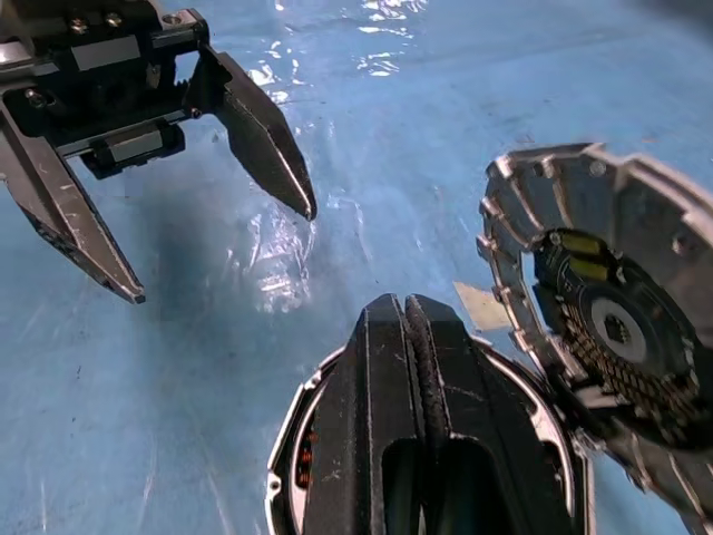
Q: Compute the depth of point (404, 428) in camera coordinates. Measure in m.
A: 0.061 meters.
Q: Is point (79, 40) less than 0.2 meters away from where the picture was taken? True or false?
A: True.
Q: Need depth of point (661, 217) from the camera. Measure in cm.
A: 7.0 centimeters.
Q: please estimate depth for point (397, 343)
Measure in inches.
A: 3.0 inches.
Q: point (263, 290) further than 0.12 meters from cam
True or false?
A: True.
